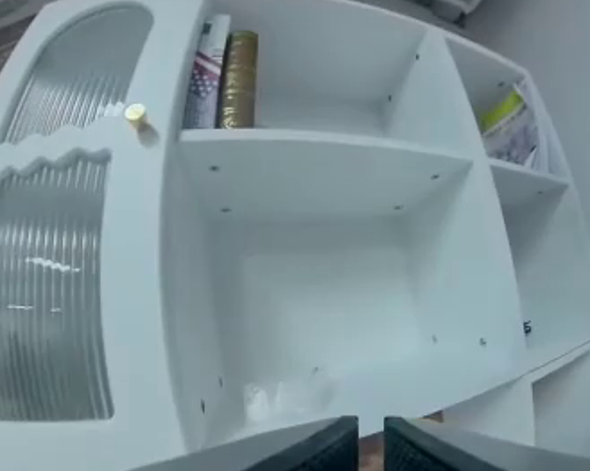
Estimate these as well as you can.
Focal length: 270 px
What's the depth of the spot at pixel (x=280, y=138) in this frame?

The depth of the spot at pixel (x=280, y=138) is 302 millimeters.

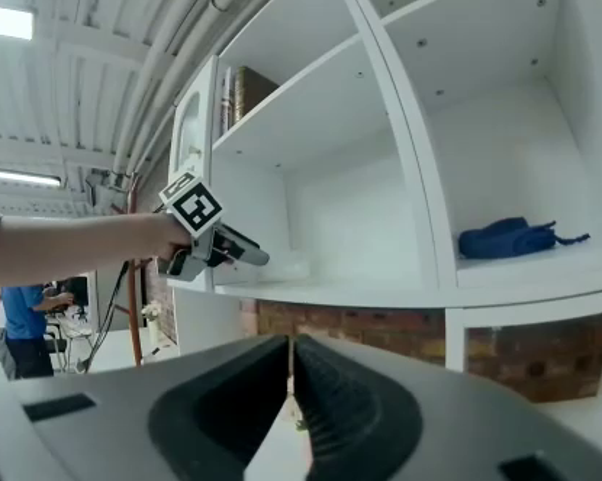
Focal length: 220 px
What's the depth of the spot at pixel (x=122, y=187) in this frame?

The depth of the spot at pixel (x=122, y=187) is 2588 millimeters.

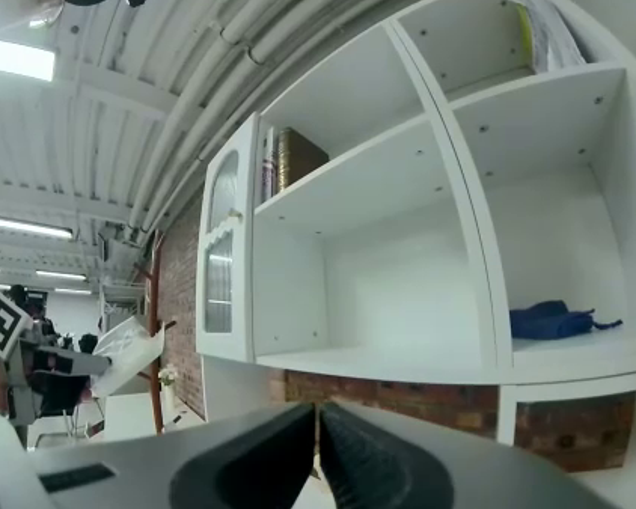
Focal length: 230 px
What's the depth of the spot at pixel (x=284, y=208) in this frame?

The depth of the spot at pixel (x=284, y=208) is 485 millimeters.

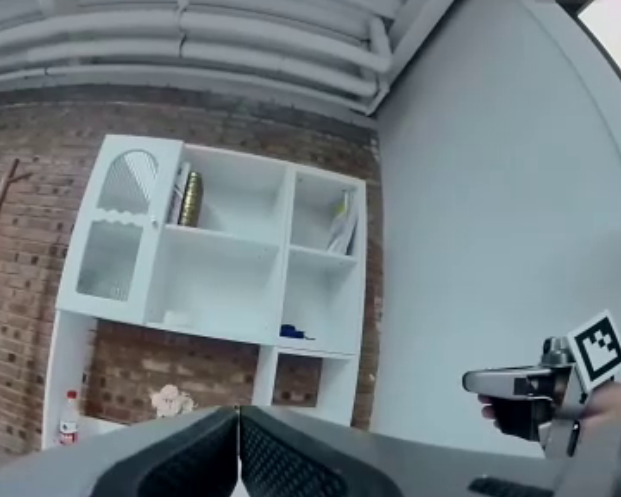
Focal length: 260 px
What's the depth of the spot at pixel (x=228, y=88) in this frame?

The depth of the spot at pixel (x=228, y=88) is 1382 millimeters.

